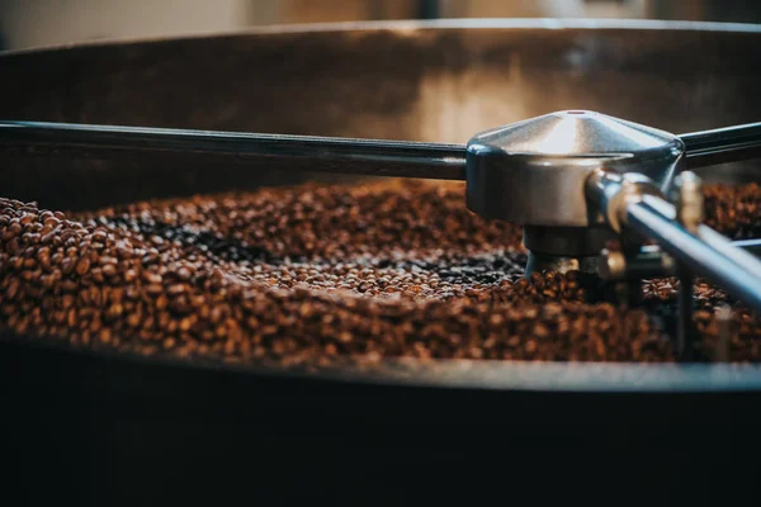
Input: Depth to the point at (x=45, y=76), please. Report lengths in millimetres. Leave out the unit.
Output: 1306
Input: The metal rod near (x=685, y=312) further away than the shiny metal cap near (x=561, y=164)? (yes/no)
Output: no
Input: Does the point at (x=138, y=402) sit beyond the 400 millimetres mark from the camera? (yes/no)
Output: yes
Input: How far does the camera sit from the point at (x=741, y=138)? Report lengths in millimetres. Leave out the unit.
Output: 1057
